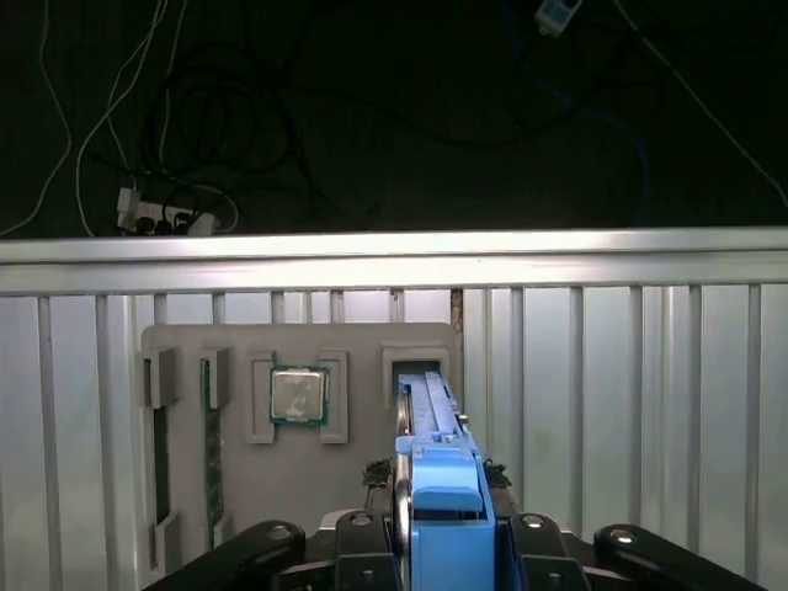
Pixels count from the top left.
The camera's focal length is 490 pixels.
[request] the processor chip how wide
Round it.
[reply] 0.03 m
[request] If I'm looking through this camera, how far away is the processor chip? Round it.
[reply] 0.30 m
